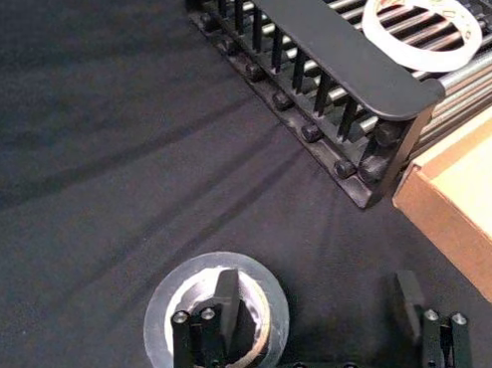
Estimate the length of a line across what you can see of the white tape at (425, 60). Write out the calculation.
True size ≈ 9.1 cm
Opposite edges: (364, 10), (478, 48)
Size in the image = √((478 - 364)² + (48 - 10)²) = 120 px
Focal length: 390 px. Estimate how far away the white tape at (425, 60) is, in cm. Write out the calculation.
Distance from the camera = focal length · true size / size in the image = 390 · 9.1 / 120 = 29.6 cm
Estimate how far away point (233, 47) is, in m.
0.287
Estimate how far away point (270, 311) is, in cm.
16.7
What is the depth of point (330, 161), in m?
0.241
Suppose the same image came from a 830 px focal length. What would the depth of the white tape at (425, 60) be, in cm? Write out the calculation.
Distance from the camera = focal length · true size / size in the image = 830 · 9.1 / 120 = 62.9 cm
